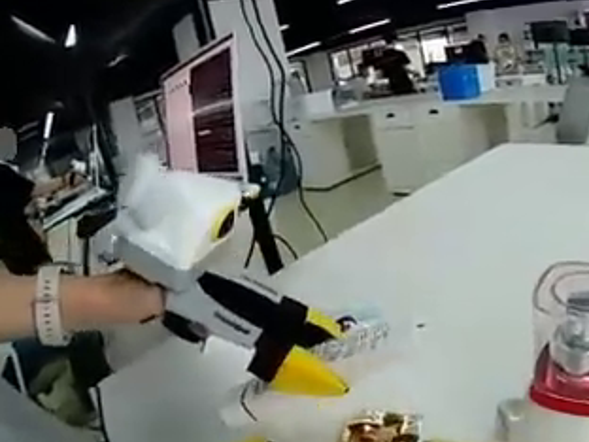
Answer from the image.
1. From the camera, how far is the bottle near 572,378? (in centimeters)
About 11.2 cm
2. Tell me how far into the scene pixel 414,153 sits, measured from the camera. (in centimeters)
About 288.2 cm
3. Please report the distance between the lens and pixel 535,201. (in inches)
About 23.4 in
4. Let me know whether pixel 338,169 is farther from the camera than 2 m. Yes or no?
Yes
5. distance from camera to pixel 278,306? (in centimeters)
About 29.4 cm
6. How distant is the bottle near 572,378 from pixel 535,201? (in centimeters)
About 58.1 cm
